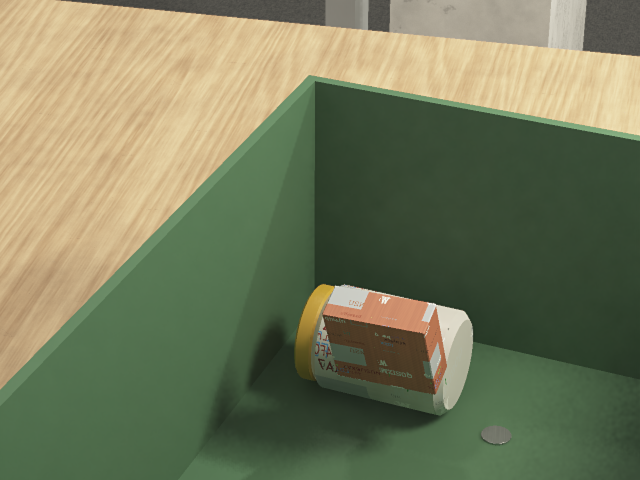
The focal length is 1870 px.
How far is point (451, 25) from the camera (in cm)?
254.2
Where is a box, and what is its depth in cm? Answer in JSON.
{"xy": [385, 339], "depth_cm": 139.3}
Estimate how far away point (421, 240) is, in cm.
156.1
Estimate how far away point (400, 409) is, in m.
1.504
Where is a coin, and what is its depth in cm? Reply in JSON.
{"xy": [496, 435], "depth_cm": 147.1}
